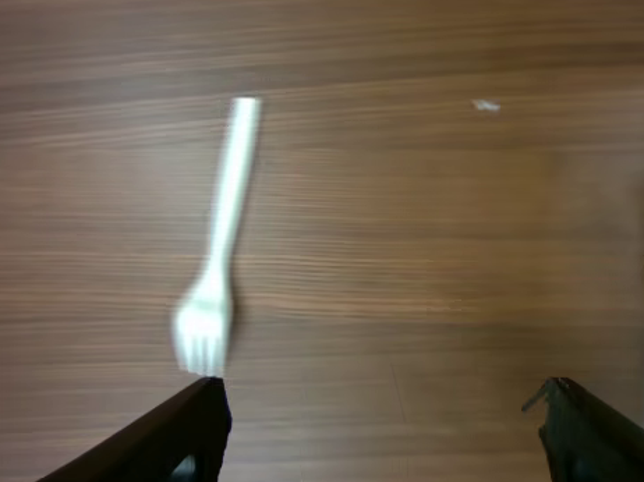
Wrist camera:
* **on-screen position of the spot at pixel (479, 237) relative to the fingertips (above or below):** above
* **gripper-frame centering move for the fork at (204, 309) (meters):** left: 0.111, down: 0.084
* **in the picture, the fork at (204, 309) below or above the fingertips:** above
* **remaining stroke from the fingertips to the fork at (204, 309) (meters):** 0.153
